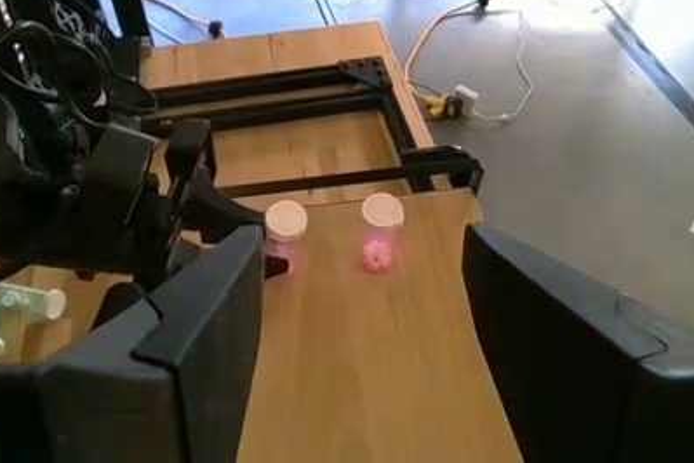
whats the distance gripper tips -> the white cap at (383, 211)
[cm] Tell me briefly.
25 centimetres, roughly.
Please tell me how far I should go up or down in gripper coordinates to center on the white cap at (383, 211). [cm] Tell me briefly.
Move the gripper 11 centimetres down.
